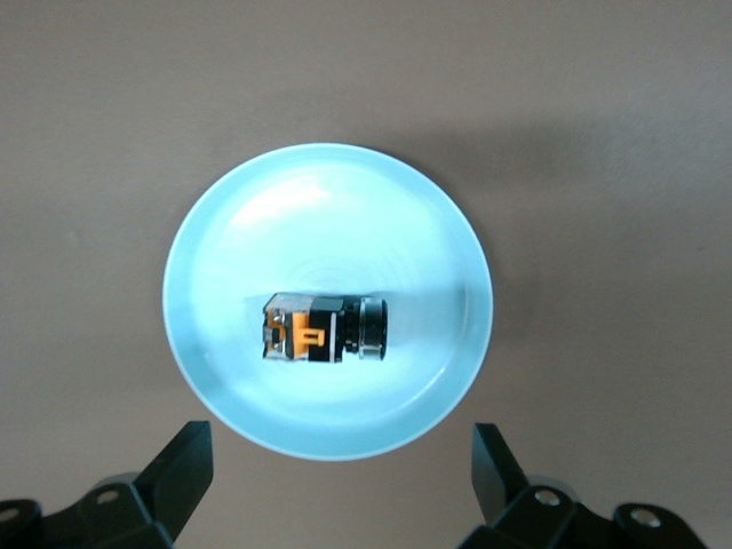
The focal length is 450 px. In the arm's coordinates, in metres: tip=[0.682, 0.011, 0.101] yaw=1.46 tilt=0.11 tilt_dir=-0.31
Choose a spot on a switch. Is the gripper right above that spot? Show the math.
Switch: pixel (326, 329)
Going straight down, the gripper lands at: (356, 348)
Offset right in the image ≈ -0.014 m
Offset up in the image ≈ 0.023 m
Image right, in the arm's axes = (cos(yaw), sin(yaw)) = (cos(1.46), sin(1.46)) = (0.111, 0.994)
Image up, in the arm's axes = (-sin(yaw), cos(yaw)) = (-0.994, 0.111)
Move = offset right * image right + offset up * image up = -0.014 * (0.111, 0.994) + 0.023 * (-0.994, 0.111) = (-0.024, -0.011) m
New position = tip + move = (0.682, 0.011) + (-0.024, -0.011) = (0.658, 0.000) m
Distance to move = sqrt((-0.024)^2 + (-0.011)^2) = 0.026 m
Lined up (within 0.02 m)? 0.026 >= 0.02, so no
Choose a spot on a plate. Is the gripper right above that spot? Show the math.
Plate: pixel (229, 229)
Going straight down, the gripper lands at: (356, 348)
Offset right in the image ≈ -0.070 m
Offset up in the image ≈ 0.074 m
Image right, in the arm's axes = (cos(yaw), sin(yaw)) = (cos(1.46), sin(1.46)) = (0.111, 0.994)
Image up, in the arm's axes = (-sin(yaw), cos(yaw)) = (-0.994, 0.111)
Move = offset right * image right + offset up * image up = -0.070 * (0.111, 0.994) + 0.074 * (-0.994, 0.111) = (-0.081, -0.061) m
New position = tip + move = (0.682, 0.011) + (-0.081, -0.061) = (0.601, -0.050) m
Distance to move = sqrt((-0.081)^2 + (-0.061)^2) = 0.101 m
Lined up (within 0.02 m)? 0.101 >= 0.02, so no
